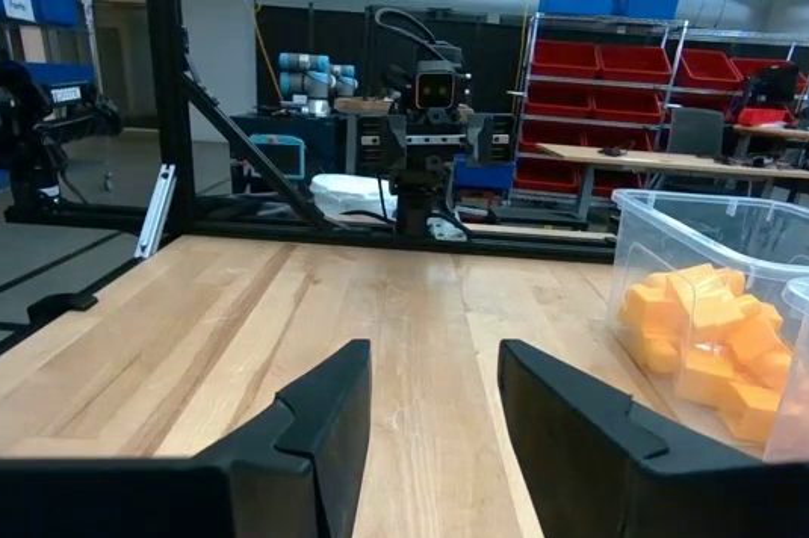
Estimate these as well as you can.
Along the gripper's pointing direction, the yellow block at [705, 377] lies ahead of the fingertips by 0.256 m.
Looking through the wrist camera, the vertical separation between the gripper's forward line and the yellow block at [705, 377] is 0.168 m down.
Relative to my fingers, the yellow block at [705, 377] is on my right.
